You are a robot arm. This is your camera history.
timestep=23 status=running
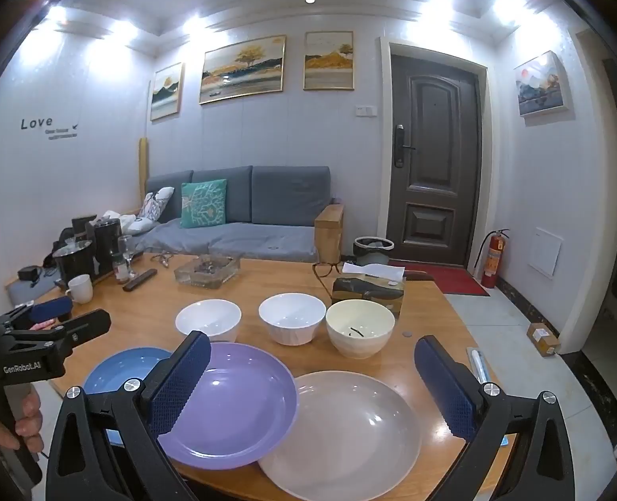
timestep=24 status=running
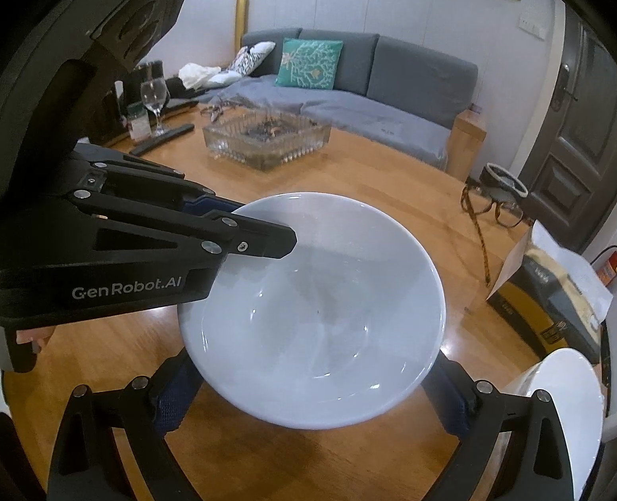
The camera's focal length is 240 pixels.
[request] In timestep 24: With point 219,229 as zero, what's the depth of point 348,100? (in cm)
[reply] With point 219,229 set to zero depth, point 348,100 sits at 100.8 cm.
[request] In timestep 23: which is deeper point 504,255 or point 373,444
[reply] Seen from the camera, of point 504,255 and point 373,444 the further one is point 504,255.
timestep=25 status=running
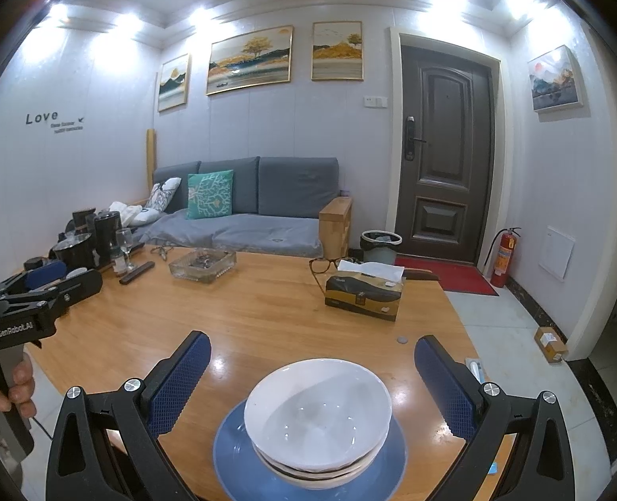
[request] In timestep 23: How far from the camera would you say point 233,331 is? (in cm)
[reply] Point 233,331 sits 36.3 cm from the camera.
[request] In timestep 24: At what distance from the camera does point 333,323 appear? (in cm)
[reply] Relative to the camera, point 333,323 sits at a depth of 13.7 cm.
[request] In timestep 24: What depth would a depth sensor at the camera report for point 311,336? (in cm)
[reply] Seen from the camera, point 311,336 lies at a depth of 13.0 cm.
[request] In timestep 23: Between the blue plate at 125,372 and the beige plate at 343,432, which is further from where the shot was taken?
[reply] As for the beige plate at 343,432 and the blue plate at 125,372, the farther away is the blue plate.
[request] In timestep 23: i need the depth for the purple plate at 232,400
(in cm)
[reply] The estimated depth of the purple plate at 232,400 from the camera is 25.6 cm.
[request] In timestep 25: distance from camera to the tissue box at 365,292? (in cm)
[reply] Relative to the camera, the tissue box at 365,292 sits at a depth of 45.9 cm.
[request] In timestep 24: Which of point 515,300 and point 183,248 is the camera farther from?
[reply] Of point 515,300 and point 183,248, the one sitting further away is point 515,300.
